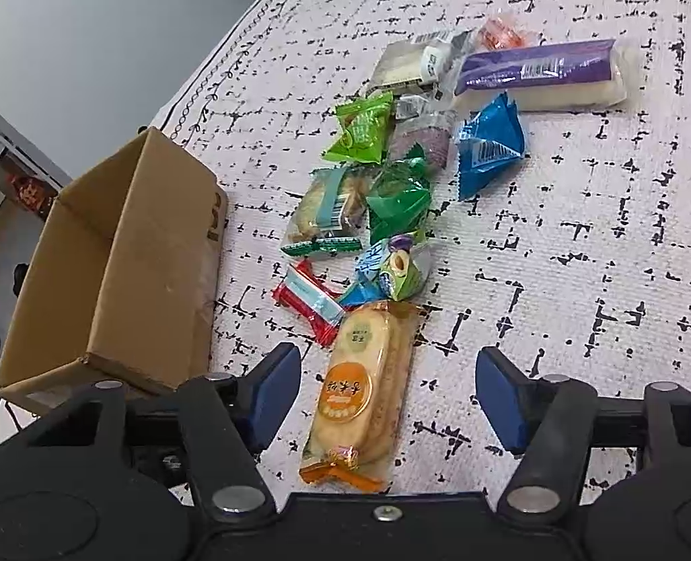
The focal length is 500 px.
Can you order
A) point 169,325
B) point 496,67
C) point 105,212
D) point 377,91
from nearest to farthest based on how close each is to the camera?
point 496,67
point 169,325
point 377,91
point 105,212

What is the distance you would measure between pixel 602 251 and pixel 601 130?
0.082m

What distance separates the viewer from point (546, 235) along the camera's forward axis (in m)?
0.242

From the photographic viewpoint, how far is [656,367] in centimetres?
18.7

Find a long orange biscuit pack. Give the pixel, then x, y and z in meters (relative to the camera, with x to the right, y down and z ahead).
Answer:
[363, 388], at (0.008, 0.051, 0.232)

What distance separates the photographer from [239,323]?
0.347 meters

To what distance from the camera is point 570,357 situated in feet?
0.688

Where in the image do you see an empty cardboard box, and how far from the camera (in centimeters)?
[124,261], 29.6 centimeters

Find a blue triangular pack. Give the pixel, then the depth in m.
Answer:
(487,144), 0.261 m

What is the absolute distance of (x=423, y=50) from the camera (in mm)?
348

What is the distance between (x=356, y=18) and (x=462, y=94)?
230mm

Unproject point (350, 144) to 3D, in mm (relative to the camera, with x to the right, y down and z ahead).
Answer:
(3, -94, 340)

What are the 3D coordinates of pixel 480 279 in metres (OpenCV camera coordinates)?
(0.069, 0.000, 0.253)

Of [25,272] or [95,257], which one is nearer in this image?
[95,257]

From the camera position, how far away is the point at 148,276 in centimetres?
31.0

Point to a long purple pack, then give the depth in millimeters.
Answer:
(541, 73), 258 millimeters

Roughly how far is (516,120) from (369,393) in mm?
171

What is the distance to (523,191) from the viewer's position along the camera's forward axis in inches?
10.33

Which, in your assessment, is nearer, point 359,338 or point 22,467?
point 22,467

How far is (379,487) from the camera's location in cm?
21.8

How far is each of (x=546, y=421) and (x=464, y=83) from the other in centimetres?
26.6
